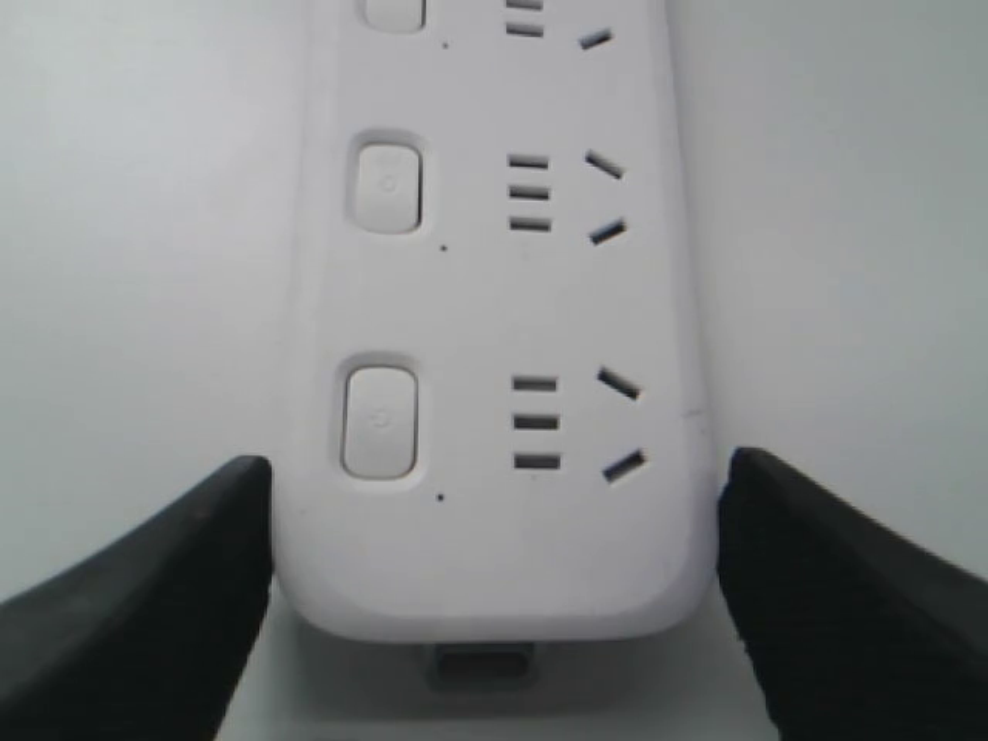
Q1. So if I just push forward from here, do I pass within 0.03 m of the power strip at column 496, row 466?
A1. yes

